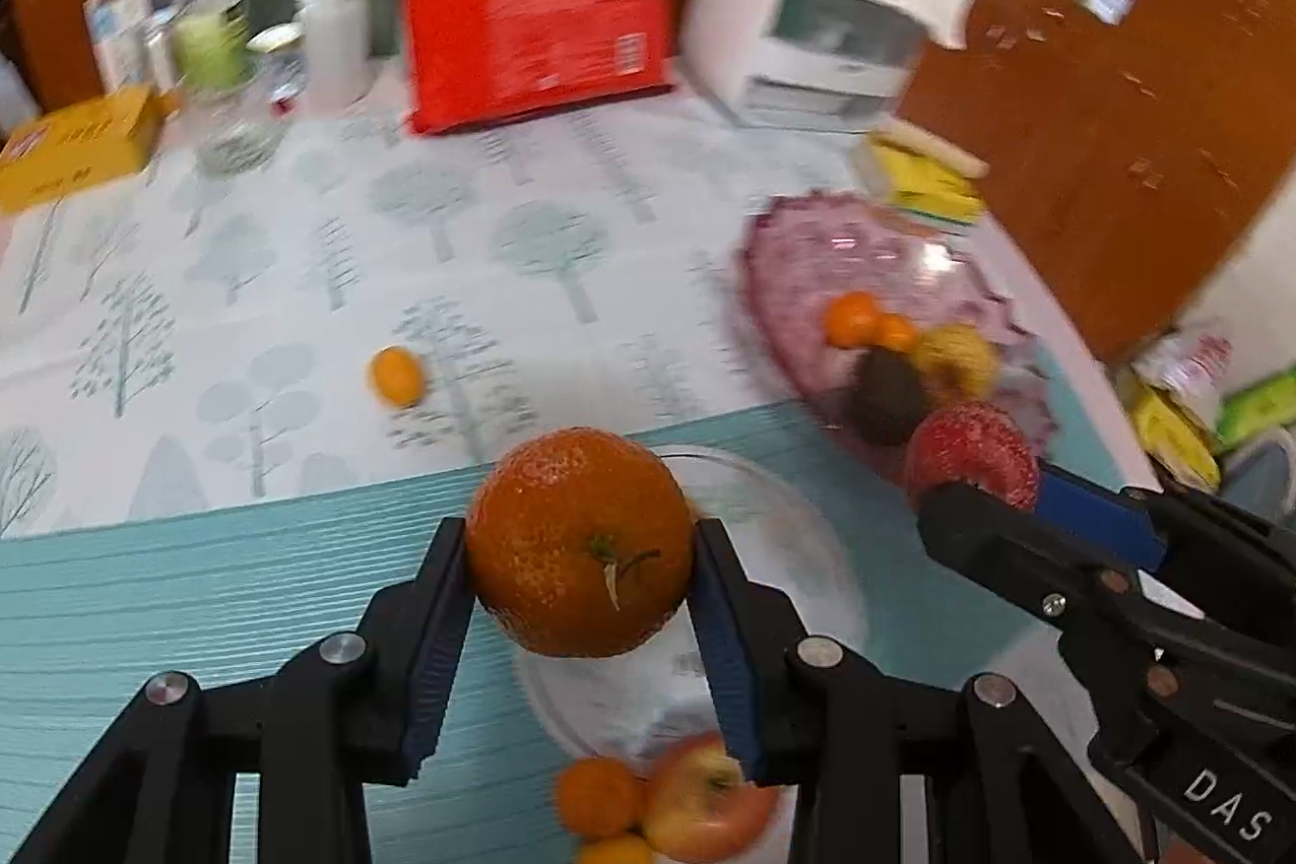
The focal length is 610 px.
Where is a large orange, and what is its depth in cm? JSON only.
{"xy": [577, 526], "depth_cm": 9.9}
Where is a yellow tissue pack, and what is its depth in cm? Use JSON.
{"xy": [101, 140], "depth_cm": 39.5}
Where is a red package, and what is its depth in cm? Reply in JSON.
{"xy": [517, 33], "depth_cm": 46.6}
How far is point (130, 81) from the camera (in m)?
0.452
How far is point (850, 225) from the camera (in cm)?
44.9
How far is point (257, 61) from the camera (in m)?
0.487
